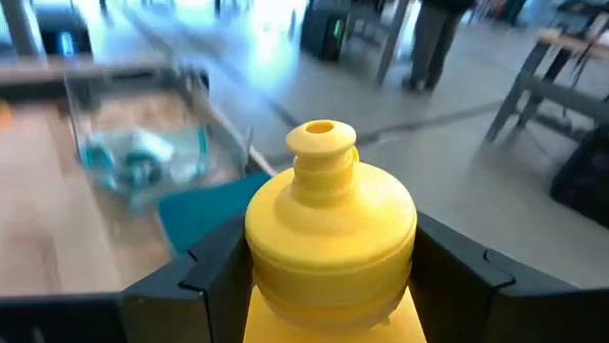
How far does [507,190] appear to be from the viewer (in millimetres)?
2080

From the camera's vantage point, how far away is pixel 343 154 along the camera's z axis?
0.249ft

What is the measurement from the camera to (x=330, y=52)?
338.7 centimetres

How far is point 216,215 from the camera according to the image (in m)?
0.37

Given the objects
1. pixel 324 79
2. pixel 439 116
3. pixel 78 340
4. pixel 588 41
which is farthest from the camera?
pixel 324 79

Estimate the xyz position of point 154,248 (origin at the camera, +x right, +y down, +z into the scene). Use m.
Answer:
(-0.158, 0.081, 0.347)

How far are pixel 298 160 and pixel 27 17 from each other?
76.60 inches

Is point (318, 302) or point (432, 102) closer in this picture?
point (318, 302)

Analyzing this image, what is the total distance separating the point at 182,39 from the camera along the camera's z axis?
333.2 centimetres

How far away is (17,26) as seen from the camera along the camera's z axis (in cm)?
143.1

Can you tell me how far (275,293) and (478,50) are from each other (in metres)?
5.45

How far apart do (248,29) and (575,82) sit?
3.25m

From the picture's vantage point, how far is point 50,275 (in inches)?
12.01

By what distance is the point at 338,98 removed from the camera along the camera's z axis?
277.2cm

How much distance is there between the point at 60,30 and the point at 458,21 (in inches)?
114.76

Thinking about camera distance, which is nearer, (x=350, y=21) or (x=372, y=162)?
(x=372, y=162)

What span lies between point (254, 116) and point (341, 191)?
2301mm

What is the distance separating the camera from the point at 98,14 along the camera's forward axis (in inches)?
138.37

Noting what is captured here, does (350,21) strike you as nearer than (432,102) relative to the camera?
No

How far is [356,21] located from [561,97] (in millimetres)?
1948

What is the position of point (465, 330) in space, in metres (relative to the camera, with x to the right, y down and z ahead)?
(0.033, 0.033, 0.068)

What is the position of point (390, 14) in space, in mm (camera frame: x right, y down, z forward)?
(839, -1533, 3227)

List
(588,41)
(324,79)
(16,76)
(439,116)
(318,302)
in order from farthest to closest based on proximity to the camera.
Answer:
(324,79), (439,116), (588,41), (16,76), (318,302)
